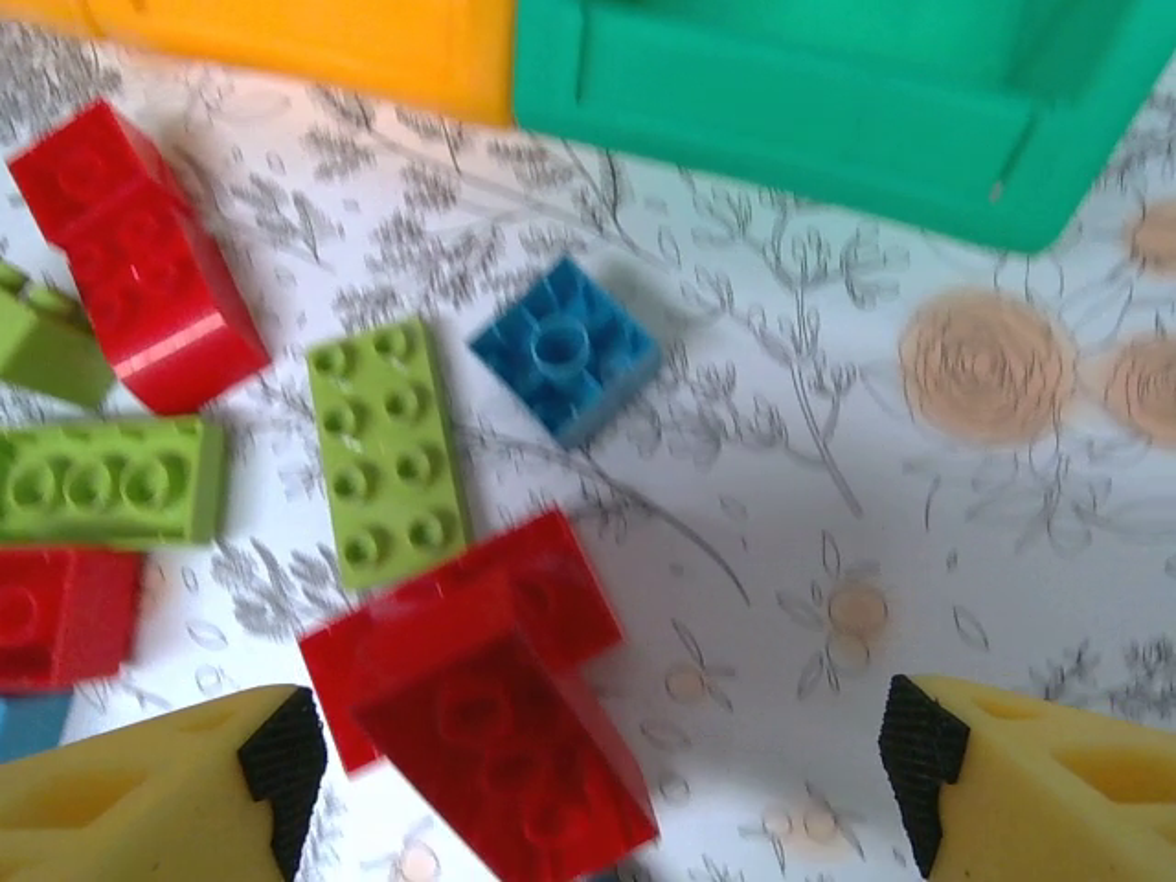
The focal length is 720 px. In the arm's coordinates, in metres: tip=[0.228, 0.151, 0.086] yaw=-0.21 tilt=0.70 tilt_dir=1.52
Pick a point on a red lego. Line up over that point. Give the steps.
Red lego: at (487, 708)
Spot straight below the gripper: (644, 675)
Offset right in the picture ≈ -0.023 m
Offset up in the picture ≈ -0.002 m
Picture right, in the arm's axes = (cos(yaw), sin(yaw)) = (cos(-0.21), sin(-0.21)) = (0.978, -0.208)
Picture up, in the arm's axes = (-sin(yaw), cos(yaw)) = (0.208, 0.978)
Move = offset right * picture right + offset up * picture up = -0.023 * (0.978, -0.208) + (-0.002) * (0.208, 0.978) = (-0.023, 0.003) m
Goal = tip + move = (0.228, 0.151) + (-0.023, 0.003) = (0.205, 0.154) m
Length of the move = sqrt((-0.023)^2 + 0.003^2) = 0.023 m
Lined up to begin with (within 0.02 m)? 0.023 >= 0.02, so no
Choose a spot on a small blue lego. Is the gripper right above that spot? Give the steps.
Small blue lego: at (566, 346)
Spot straight below the gripper: (644, 675)
Offset right in the picture ≈ -0.014 m
Offset up in the picture ≈ 0.075 m
Picture right, in the arm's axes = (cos(yaw), sin(yaw)) = (cos(-0.21), sin(-0.21)) = (0.978, -0.208)
Picture up, in the arm's axes = (-sin(yaw), cos(yaw)) = (0.208, 0.978)
Move = offset right * picture right + offset up * picture up = -0.014 * (0.978, -0.208) + 0.075 * (0.208, 0.978) = (0.002, 0.076) m
Goal = tip + move = (0.228, 0.151) + (0.002, 0.076) = (0.230, 0.227) m
Length of the move = sqrt(0.002^2 + 0.076^2) = 0.076 m
Lined up (within 0.02 m)? 0.076 >= 0.02, so no
